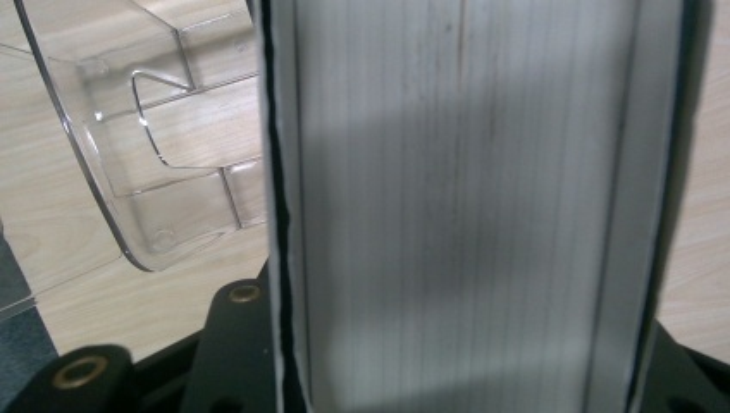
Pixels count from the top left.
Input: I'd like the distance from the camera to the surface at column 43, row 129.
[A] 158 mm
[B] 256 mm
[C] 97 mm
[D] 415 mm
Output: B
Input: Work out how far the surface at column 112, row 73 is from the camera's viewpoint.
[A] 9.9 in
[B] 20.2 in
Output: A
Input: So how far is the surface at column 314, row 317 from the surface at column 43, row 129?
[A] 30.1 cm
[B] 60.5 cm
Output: A
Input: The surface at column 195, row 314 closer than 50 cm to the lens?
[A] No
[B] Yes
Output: B
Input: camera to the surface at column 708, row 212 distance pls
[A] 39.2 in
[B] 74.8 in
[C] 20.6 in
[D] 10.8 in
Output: D
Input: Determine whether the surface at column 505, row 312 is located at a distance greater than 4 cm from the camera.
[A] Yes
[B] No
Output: A
